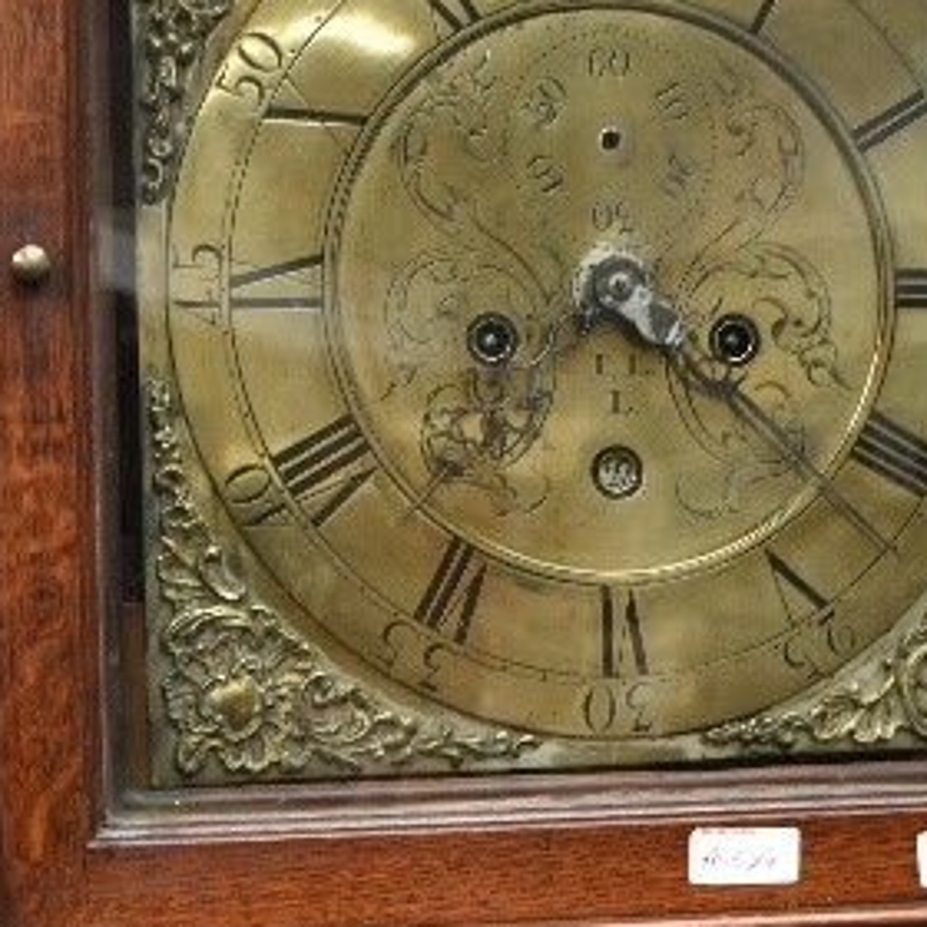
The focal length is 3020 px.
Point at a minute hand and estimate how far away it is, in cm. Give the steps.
Pixel: (773, 432)
Edge pixels: (677, 342), (885, 544)
Span in the image = √((885 − 677)² + (544 − 342)²) = 290 px
Actual span ≈ 9.3 cm
Depth = focal length × actual span / span in the image = 3020 × 9.3 / 290 = 96.8 cm
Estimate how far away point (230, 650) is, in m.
0.939
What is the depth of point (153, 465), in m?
0.929
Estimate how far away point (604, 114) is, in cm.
94.7
